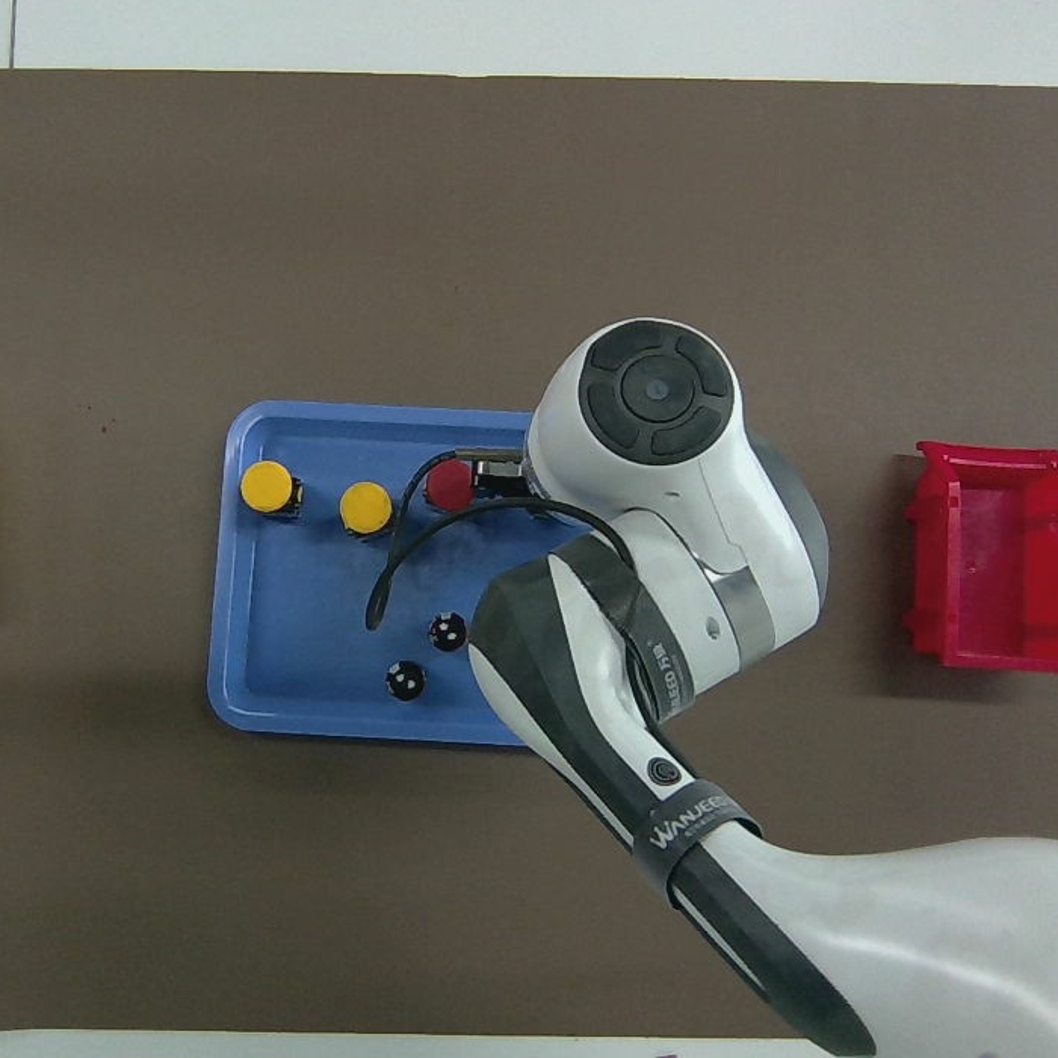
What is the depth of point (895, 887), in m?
0.375
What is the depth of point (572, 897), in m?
0.821
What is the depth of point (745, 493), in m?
0.470
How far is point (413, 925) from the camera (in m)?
0.818
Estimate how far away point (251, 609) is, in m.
0.841
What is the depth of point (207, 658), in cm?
83.0
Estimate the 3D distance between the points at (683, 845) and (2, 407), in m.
0.689
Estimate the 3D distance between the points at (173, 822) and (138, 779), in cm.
4.5
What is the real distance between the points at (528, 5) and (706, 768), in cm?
67.4
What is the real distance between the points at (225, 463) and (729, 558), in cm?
48.2
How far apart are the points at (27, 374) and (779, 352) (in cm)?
63.5
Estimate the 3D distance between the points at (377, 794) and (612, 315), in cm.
44.3
